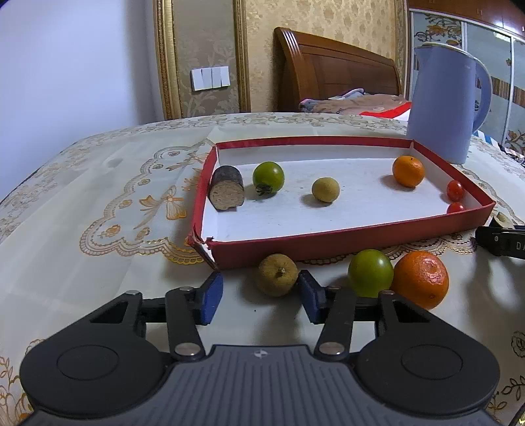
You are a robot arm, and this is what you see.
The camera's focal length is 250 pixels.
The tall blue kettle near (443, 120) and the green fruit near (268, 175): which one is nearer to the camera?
The green fruit is closest.
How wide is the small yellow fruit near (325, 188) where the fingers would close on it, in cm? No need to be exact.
My estimate is 3 cm.
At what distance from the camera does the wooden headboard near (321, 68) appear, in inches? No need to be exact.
About 47 in.
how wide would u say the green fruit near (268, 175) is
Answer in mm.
33 mm
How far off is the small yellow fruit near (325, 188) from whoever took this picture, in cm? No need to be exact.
Around 24 cm.
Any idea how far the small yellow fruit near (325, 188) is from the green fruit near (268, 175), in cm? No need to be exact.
roughly 6 cm
